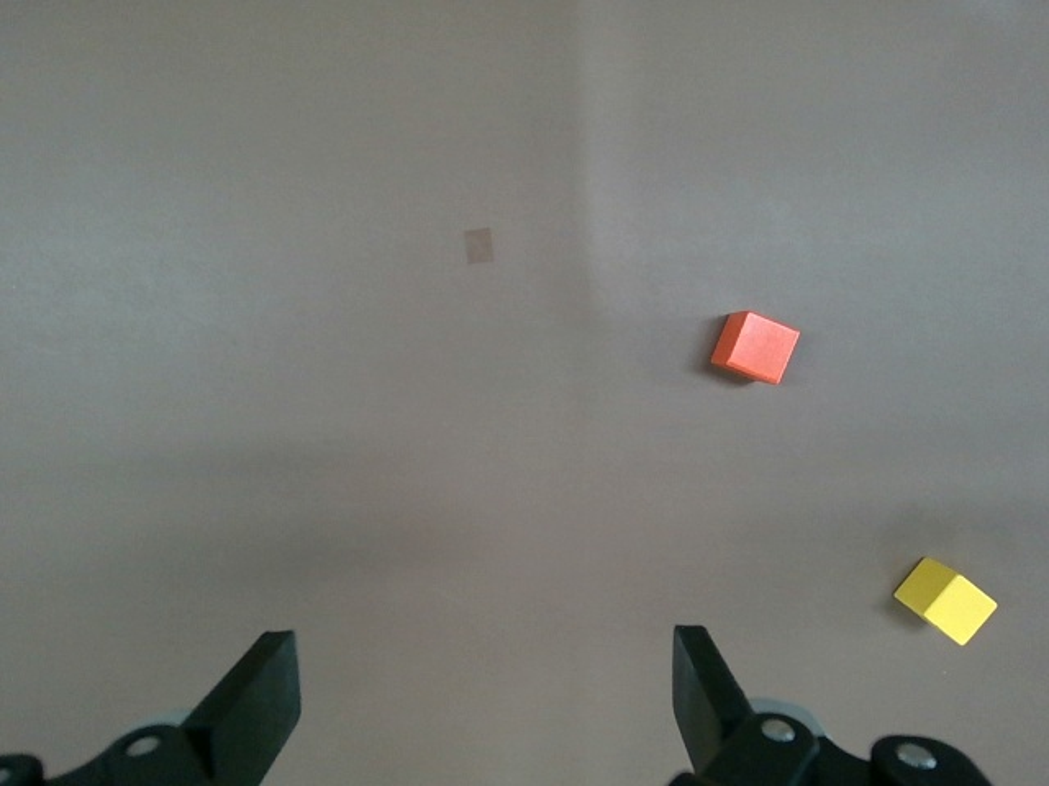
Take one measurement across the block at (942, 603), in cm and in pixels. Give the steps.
Actual span ≈ 4.8 cm
Edges: (930, 621), (961, 577)
Apparent span = sqrt((961 - 930)^2 + (621 - 577)^2) = 54 px
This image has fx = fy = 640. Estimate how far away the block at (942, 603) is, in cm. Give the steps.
Depth = focal length * actual span / apparent span = 640 * 4.8 / 54 = 56.9 cm
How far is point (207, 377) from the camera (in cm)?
56.7
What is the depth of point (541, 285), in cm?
56.8
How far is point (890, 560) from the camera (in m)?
0.60
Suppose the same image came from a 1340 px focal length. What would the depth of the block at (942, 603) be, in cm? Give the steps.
Depth = focal length * actual span / apparent span = 1340 * 4.8 / 54 = 119.1 cm
